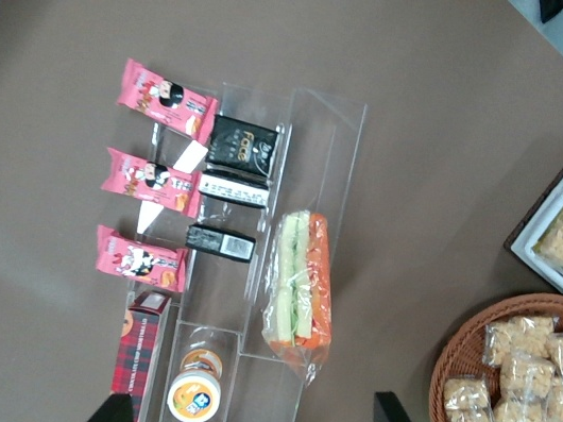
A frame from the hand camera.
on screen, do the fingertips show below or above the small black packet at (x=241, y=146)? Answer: below
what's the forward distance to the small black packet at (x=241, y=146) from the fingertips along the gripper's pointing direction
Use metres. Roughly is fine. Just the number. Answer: 0.31
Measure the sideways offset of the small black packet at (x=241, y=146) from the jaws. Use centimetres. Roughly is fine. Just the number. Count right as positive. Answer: -4
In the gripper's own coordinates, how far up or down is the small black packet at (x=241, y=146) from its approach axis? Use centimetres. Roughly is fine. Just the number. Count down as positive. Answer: -13
